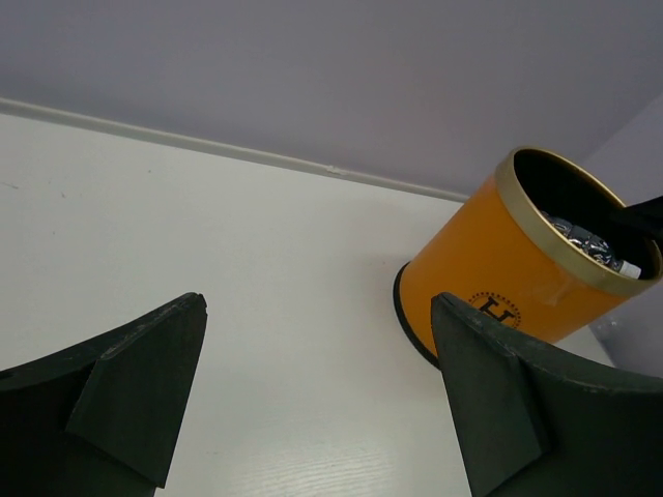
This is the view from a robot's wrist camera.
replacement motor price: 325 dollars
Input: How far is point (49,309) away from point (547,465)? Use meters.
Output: 0.472
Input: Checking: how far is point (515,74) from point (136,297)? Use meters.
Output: 0.690
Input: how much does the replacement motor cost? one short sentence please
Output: the replacement motor costs 325 dollars.
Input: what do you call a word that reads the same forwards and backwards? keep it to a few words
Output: a palindrome
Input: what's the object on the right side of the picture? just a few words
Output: an orange trash bin
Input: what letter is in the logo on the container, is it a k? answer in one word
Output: h
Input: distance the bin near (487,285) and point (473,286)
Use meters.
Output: 0.018
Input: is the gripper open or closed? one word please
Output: open
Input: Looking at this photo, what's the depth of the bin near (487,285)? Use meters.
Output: 0.463
